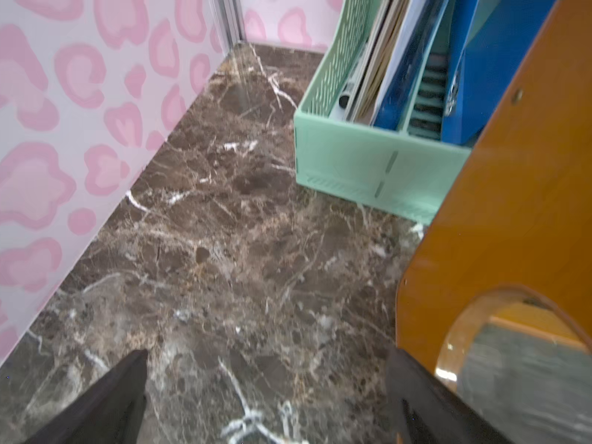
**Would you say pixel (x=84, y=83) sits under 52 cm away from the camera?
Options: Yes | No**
Yes

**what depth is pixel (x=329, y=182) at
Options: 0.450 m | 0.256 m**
0.256 m

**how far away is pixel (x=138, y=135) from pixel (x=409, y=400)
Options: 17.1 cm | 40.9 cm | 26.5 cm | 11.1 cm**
40.9 cm

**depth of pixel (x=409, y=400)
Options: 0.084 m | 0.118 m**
0.084 m

